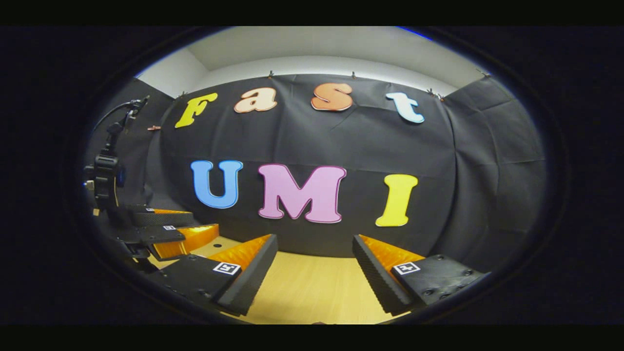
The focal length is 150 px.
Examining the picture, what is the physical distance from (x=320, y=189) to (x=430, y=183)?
577 mm

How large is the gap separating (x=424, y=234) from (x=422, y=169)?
0.404 metres

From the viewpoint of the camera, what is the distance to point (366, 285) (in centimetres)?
44.7

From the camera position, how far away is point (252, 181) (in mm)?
668

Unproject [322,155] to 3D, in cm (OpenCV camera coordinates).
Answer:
(4.5, -15.7, 62.5)

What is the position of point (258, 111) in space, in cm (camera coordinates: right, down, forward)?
(-28.8, -45.5, 64.2)

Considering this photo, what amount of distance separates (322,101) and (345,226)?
70.1cm

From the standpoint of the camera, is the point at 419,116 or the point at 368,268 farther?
the point at 419,116

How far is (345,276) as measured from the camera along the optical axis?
0.547 metres

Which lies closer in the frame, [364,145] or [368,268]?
[368,268]

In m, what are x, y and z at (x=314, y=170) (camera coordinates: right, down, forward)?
(0.008, -0.080, 0.632)

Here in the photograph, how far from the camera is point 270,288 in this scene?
43.4cm

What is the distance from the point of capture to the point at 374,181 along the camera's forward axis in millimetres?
605

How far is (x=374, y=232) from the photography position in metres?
0.624

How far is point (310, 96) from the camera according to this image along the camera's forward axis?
0.622 meters

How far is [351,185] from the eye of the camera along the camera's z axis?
618 millimetres

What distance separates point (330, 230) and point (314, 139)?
46.9 centimetres

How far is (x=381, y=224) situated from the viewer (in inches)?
24.20

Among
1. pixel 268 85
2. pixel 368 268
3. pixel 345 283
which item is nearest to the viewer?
pixel 368 268

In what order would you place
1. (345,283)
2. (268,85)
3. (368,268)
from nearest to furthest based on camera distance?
(368,268) < (345,283) < (268,85)

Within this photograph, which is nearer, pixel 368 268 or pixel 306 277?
pixel 368 268

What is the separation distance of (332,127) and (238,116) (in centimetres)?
53.3

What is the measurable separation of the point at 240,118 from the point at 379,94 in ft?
2.569
